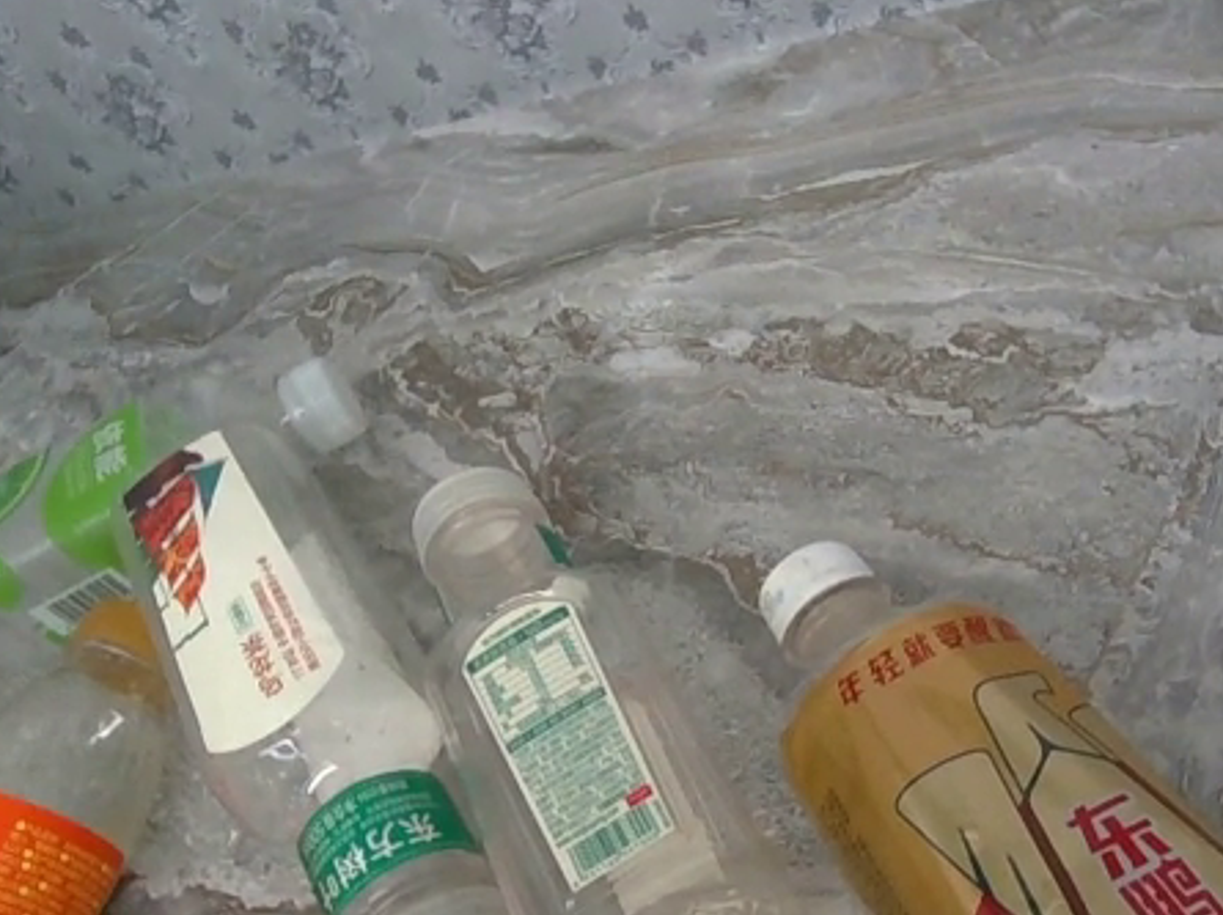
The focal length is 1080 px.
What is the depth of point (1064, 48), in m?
0.433
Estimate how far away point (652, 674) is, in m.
0.260
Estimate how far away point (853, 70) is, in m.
0.468
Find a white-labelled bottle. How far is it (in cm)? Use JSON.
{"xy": [630, 858], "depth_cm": 22.7}
